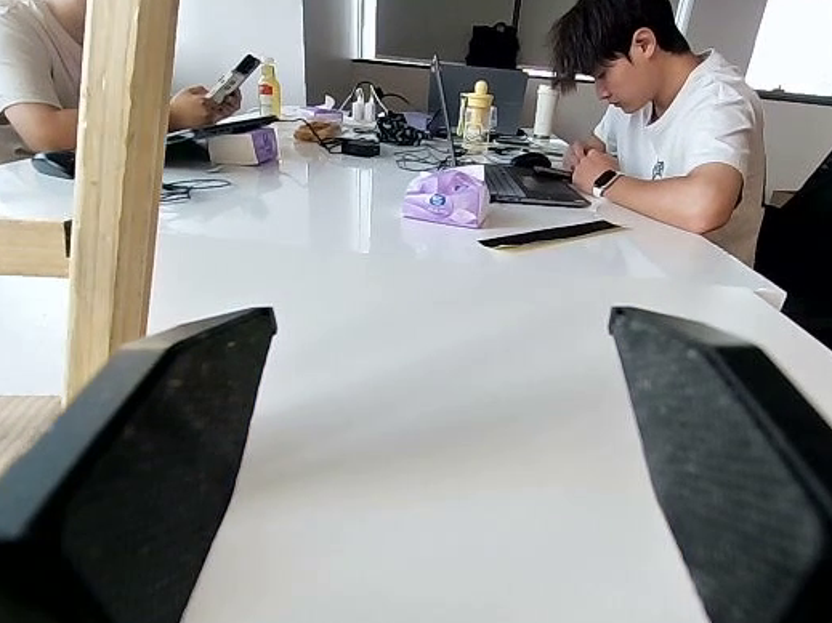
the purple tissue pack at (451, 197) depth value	69.6 centimeters
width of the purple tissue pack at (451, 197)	7.7 centimeters
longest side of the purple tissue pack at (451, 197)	12.0 centimeters
